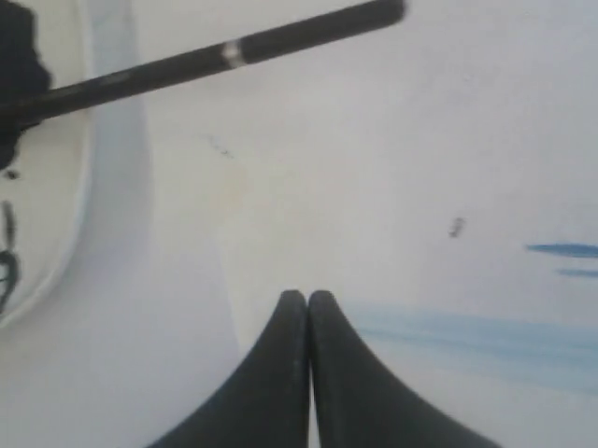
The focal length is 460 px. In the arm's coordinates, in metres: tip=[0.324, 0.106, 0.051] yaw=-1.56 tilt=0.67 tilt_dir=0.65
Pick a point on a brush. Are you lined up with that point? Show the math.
Brush: at (187, 63)
Going straight down, the gripper lands at: (355, 320)
Error right in the picture ~ -0.050 m
Error up in the picture ~ 0.090 m
Picture right, in the arm's axes = (cos(yaw), sin(yaw)) = (cos(-1.56), sin(-1.56)) = (0.011, -1.000)
Picture up, in the arm's axes = (-sin(yaw), cos(yaw)) = (1.000, 0.011)
Move = error right * picture right + error up * picture up = -0.050 * (0.011, -1.000) + 0.090 * (1.000, 0.011) = (0.089, 0.051) m
Goal = tip + move = (0.324, 0.106) + (0.089, 0.051) = (0.413, 0.157) m
Length of the move = sqrt(0.089**2 + 0.051**2) = 0.103 m
Lined up (within 0.02 m)? 0.103 >= 0.02, so no
